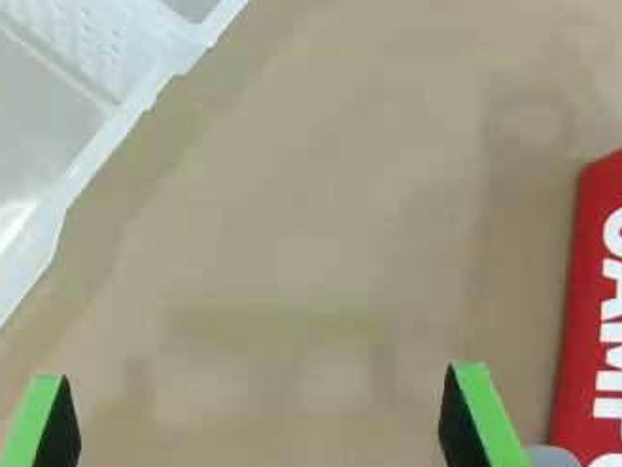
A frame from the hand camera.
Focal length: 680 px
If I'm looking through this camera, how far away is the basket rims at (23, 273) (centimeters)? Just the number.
17.5

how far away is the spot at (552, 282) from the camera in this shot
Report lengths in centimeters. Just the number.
29.4

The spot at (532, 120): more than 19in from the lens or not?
no

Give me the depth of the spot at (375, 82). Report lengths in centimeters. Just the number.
28.1

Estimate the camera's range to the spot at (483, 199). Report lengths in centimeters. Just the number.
28.9

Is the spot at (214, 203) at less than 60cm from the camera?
yes

